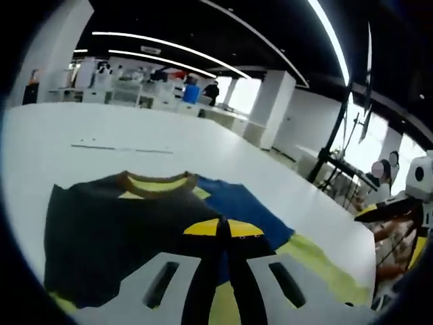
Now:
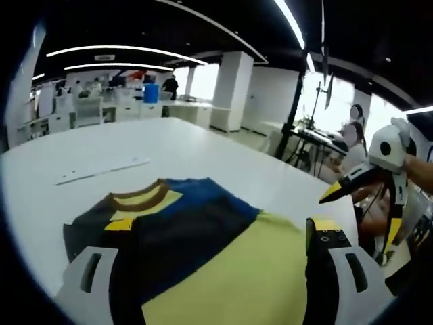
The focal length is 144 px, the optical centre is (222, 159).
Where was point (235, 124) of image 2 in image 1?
[267, 143]
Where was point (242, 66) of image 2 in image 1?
[284, 86]
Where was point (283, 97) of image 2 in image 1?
[318, 125]
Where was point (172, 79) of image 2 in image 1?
[214, 85]
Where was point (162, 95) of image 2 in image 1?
[202, 98]
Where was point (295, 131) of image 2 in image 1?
[333, 157]
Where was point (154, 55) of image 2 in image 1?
[199, 59]
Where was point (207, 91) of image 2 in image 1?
[245, 105]
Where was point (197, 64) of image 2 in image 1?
[240, 76]
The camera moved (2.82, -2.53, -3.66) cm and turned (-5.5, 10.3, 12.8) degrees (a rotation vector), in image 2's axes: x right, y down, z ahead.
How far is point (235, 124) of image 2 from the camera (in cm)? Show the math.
Same point in image 1: (267, 143)
Lens distortion: small
Corrected for the turn = (267, 143) rotated by (5.5, -10.3, -12.8) degrees = (235, 123)
Disparity in y = 123 - 124 = -1 px, too small to triangulate
Depth by eye: about 460.0 cm
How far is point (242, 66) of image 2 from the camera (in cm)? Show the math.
Same point in image 1: (284, 86)
Lens distortion: too large to triangulate
Depth by eye: about 376.6 cm
